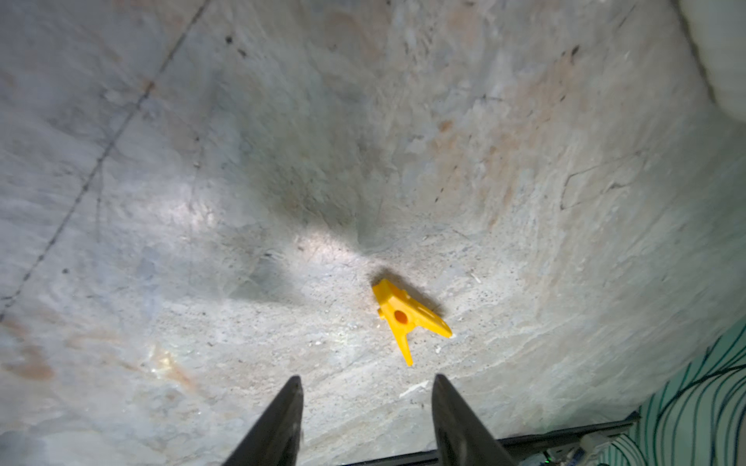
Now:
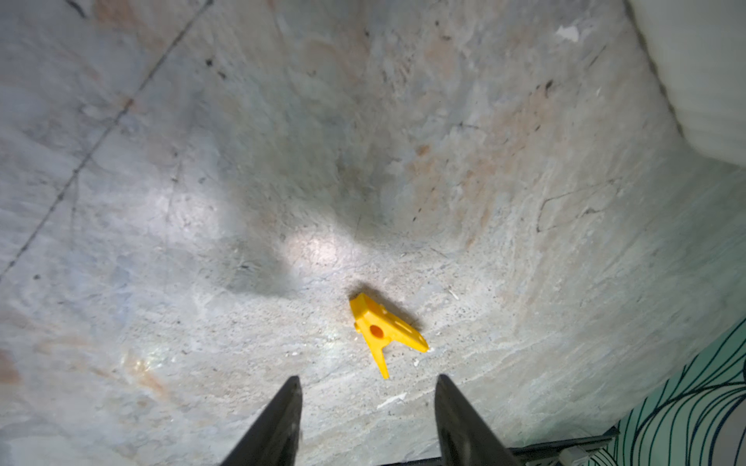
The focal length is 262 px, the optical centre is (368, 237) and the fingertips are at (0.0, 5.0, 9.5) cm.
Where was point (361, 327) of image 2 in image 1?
[385, 313]
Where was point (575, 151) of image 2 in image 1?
[601, 122]
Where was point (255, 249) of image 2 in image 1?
[277, 236]
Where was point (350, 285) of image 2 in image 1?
[372, 271]
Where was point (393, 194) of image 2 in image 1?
[415, 174]
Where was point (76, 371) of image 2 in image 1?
[106, 365]
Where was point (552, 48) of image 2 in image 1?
[579, 10]
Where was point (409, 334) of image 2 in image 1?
[433, 319]
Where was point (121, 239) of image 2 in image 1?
[146, 230]
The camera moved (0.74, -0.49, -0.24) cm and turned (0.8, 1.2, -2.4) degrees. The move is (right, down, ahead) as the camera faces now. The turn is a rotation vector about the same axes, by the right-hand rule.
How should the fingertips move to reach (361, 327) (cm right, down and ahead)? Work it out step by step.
Same point in image 1: (385, 313)
Lens distortion: small
Without the rotation = (385, 313) rotated by (-0.8, -1.2, 2.4) degrees = (376, 317)
Disparity in x = 376 - 361 = 15 px
Pixels from centre = 376 - 368 = 8 px
Depth = (focal length * move right - pixels from centre * move ahead) / disparity = (262 * 0.74 - 8 * (-0.24)) / 15 = (193.88 - (-1.92)) / 15 = 195.8 / 15 = 13.1 cm
Right of the camera: about -0.3 cm
Down from the camera: about 4.2 cm
Offset = (right, down, depth) - fingertips = (-0.3, 4.2, 13.1) - (0.0, 5.0, 9.5) = (-0.3, -0.8, 3.6) cm
Between the fingers? no
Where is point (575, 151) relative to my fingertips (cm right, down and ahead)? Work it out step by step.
Same point in image 1: (601, 122)
Lens distortion: small
Without the rotation = (601, 122) rotated by (-0.8, -1.2, 2.4) degrees = (594, 138)
Disparity in x = 594 - 575 = 19 px
Pixels from centre = 594 - 368 = 226 px
Depth = (focal length * move right - pixels from centre * move ahead) / disparity = (262 * 0.74 - 226 * (-0.24)) / 19 = (193.88 - (-54.24)) / 19 = 248.12 / 19 = 13.1 cm
Right of the camera: about 10.4 cm
Down from the camera: about -4.1 cm
Offset = (right, down, depth) - fingertips = (10.4, -4.1, 13.1) - (0.0, 5.0, 9.5) = (10.4, -9.1, 3.6) cm
Between the fingers? no
